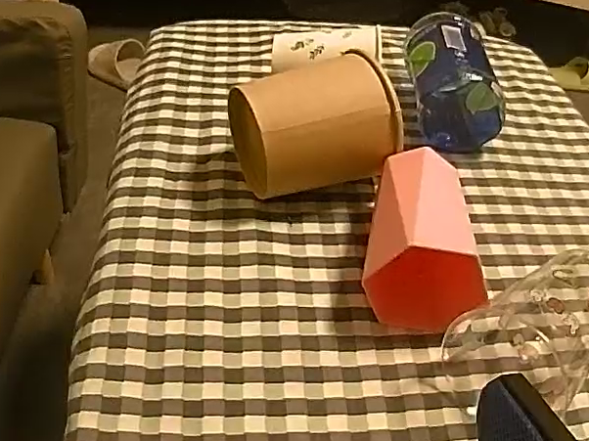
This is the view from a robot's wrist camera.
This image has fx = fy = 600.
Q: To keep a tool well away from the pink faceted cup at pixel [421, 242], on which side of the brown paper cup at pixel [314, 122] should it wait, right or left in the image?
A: left
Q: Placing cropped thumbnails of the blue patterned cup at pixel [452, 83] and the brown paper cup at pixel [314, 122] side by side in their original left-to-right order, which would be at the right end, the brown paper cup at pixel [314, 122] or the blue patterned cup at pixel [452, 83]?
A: the blue patterned cup
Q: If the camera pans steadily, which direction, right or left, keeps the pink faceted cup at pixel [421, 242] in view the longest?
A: right
